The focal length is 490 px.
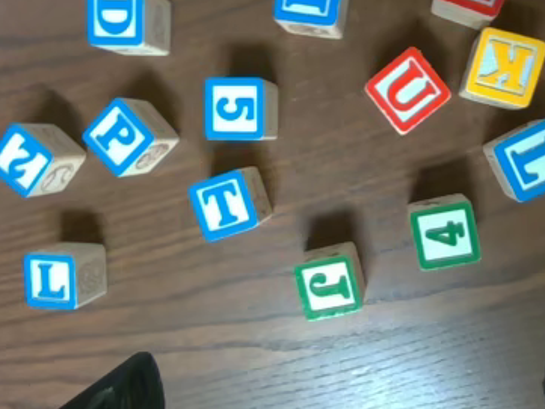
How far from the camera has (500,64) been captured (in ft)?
0.69

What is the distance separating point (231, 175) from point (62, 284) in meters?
0.12

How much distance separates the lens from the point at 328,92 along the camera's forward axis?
10.32 inches

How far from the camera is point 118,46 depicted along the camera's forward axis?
25.8 centimetres

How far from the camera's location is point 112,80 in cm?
29.3

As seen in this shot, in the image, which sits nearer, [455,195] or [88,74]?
[455,195]

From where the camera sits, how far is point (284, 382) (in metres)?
0.29

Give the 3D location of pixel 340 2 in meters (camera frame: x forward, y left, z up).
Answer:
(0.226, -0.032, 0.095)

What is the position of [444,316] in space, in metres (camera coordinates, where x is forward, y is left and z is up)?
(0.261, -0.095, -0.062)

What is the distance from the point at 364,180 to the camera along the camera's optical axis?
0.26 m

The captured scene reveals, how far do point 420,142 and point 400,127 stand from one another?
0.03m

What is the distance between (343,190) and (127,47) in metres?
0.13

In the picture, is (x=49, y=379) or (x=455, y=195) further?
(x=49, y=379)

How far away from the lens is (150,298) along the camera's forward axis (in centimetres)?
30.5

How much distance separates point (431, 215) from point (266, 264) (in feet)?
0.33

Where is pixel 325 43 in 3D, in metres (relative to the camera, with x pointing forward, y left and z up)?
(0.259, -0.029, 0.086)

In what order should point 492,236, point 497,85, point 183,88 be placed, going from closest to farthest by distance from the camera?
point 497,85 → point 492,236 → point 183,88

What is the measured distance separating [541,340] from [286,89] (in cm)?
19.5

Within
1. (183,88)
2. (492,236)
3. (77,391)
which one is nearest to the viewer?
(492,236)

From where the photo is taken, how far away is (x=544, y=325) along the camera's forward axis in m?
0.25

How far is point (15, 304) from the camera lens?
33.0cm

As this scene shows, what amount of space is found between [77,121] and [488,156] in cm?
23.2

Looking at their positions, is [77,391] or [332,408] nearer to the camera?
[332,408]
